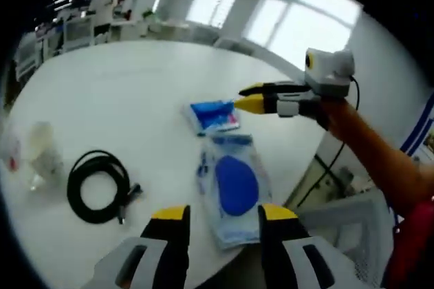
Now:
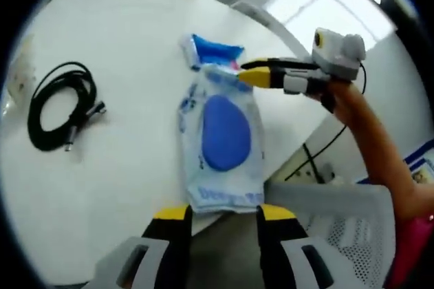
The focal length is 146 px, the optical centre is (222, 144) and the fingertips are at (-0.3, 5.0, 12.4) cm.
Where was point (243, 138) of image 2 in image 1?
[250, 186]
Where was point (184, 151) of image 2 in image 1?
[207, 208]
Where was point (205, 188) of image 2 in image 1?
[227, 231]
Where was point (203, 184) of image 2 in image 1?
[225, 228]
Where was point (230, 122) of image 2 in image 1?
[238, 175]
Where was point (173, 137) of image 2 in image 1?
[197, 199]
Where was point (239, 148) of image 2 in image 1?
[248, 194]
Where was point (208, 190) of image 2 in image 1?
[229, 232]
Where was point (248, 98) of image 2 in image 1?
[250, 150]
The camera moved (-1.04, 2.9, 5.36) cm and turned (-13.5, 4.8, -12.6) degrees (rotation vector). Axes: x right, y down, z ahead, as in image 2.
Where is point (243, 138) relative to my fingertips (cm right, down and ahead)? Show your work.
Same point in image 1: (250, 186)
Lens distortion: too large to triangulate
Depth by eye ≈ 20.6 cm
Right of the camera = (x - centre x) · depth / focal length = (243 - 222) · 20.6 / 146 = 3.0 cm
Down from the camera = (y - centre y) · depth / focal length = (138 - 144) · 20.6 / 146 = -0.8 cm
Offset = (right, down, depth) - fingertips = (3.0, -0.8, 20.6) - (-0.3, 5.0, 12.4) = (3.3, -5.8, 8.2) cm
Would the fingertips close on that exact spot? no
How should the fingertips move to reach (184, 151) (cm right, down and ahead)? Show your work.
Same point in image 1: (207, 208)
Lens distortion: too large to triangulate
Depth by eye ≈ 15.1 cm
Right of the camera = (x - centre x) · depth / focal length = (184 - 222) · 15.1 / 146 = -3.9 cm
Down from the camera = (y - centre y) · depth / focal length = (151 - 144) · 15.1 / 146 = 0.7 cm
Offset = (right, down, depth) - fingertips = (-3.9, 0.7, 15.1) - (-0.3, 5.0, 12.4) = (-3.6, -4.3, 2.7) cm
Would the fingertips close on that exact spot? no
